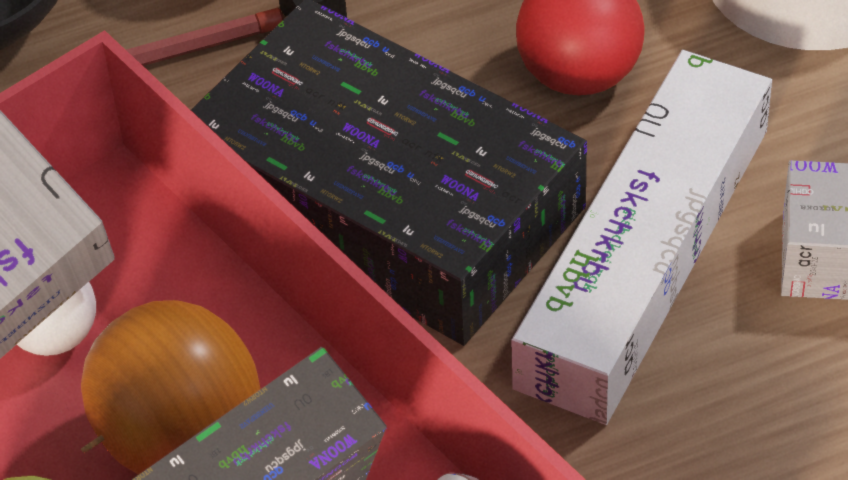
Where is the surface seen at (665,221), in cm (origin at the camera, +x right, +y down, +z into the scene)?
(10.8, -0.8, 109.3)

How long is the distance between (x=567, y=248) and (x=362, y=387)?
0.360 ft

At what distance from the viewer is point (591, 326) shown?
1059 millimetres

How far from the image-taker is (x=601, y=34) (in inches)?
45.38

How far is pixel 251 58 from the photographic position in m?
1.151

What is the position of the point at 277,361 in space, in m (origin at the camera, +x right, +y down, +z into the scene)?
(-0.066, 0.054, 1.098)

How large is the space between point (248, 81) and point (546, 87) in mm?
152

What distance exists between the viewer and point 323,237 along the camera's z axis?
3.441ft

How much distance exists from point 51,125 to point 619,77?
270 millimetres

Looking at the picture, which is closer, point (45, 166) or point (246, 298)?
point (45, 166)

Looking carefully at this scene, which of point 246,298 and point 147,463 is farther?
point 246,298

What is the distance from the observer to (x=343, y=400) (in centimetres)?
91.5

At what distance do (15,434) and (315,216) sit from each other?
16.5cm

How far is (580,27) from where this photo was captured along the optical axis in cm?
115.1

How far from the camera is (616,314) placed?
1.062 m

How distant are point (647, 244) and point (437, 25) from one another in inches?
7.93

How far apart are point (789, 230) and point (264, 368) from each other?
0.241m

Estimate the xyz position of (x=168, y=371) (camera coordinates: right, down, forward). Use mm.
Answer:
(-105, 54, 1006)

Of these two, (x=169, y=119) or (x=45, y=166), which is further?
(x=169, y=119)

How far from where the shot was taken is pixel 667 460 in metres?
1.060

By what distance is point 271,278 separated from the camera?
1.117 metres
